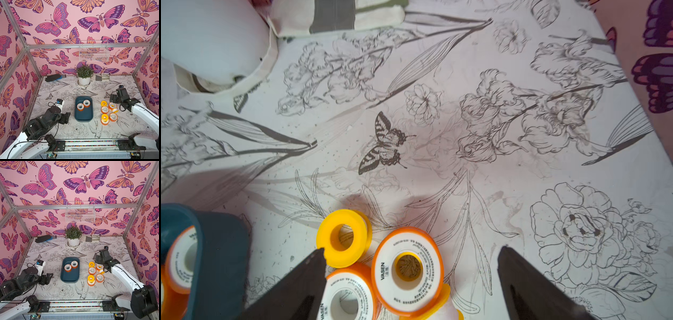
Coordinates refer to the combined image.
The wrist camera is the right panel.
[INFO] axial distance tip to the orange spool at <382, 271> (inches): 2
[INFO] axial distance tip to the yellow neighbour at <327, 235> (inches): 3
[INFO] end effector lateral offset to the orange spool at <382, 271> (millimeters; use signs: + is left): 30
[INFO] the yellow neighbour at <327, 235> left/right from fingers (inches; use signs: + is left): 4
